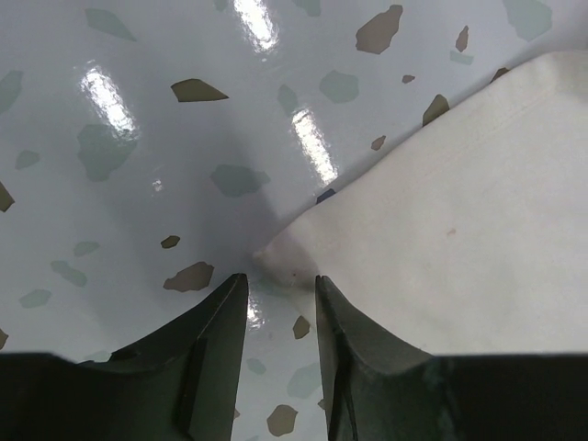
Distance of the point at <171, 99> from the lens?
Approximately 4.8 in.
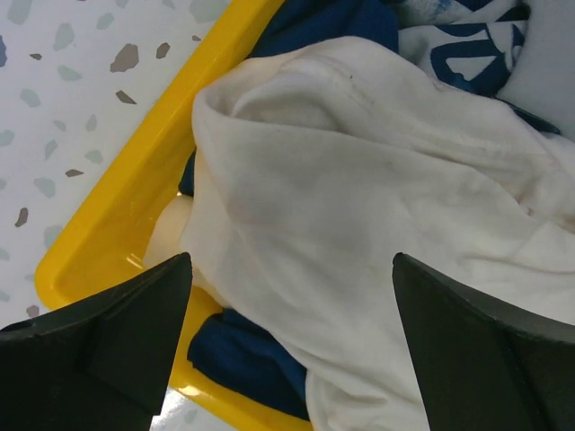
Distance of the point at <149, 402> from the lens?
Approximately 4.2 in.
